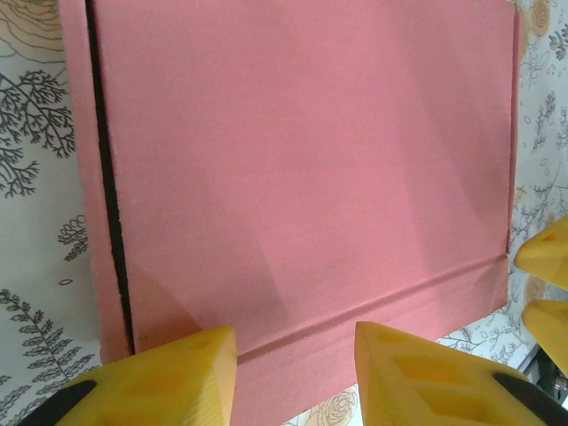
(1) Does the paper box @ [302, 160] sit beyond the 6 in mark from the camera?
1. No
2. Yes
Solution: 1
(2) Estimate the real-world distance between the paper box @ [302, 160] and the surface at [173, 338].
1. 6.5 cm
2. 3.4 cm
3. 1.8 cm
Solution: 1
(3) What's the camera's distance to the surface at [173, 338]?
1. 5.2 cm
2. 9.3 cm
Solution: 2
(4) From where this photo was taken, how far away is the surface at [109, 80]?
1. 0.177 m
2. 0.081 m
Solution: 2
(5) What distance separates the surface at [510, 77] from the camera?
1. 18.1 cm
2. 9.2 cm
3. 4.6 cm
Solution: 1
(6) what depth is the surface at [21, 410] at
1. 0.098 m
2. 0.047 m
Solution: 1
